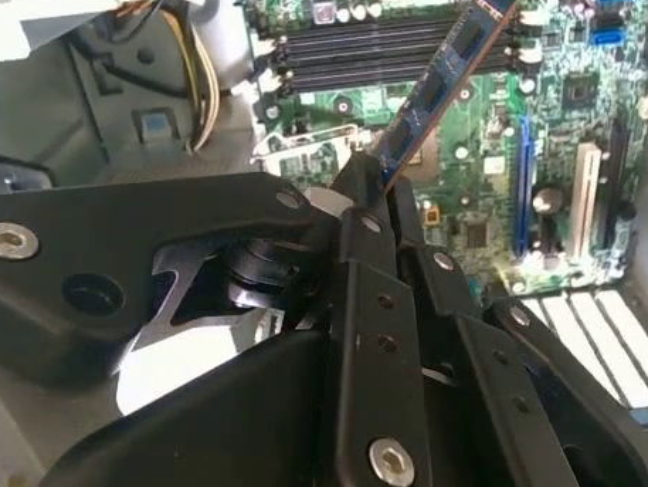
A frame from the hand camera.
Question: Depth to the spot at 390,168, please. Answer in cm.
Answer: 14.7 cm

Question: Depth to the spot at 143,202, please. Answer in cm.
Answer: 9.0 cm

Question: Depth to the spot at 550,252, please. Answer in cm.
Answer: 38.8 cm

Question: Depth to the spot at 84,305, please. Answer in cm.
Answer: 7.1 cm

